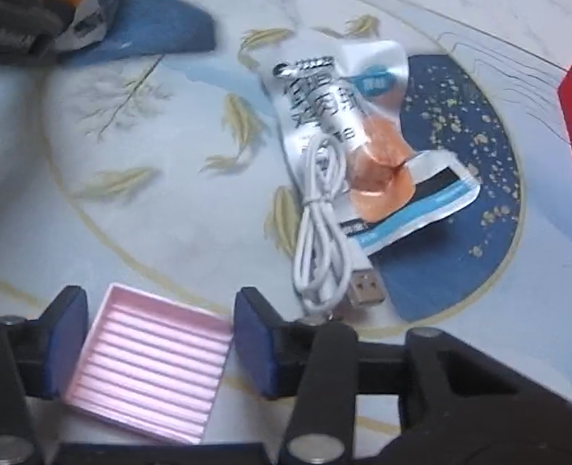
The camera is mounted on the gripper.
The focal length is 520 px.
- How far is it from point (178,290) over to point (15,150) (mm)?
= 92
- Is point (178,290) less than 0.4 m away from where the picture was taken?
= Yes
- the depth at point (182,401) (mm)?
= 145
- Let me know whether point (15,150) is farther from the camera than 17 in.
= No
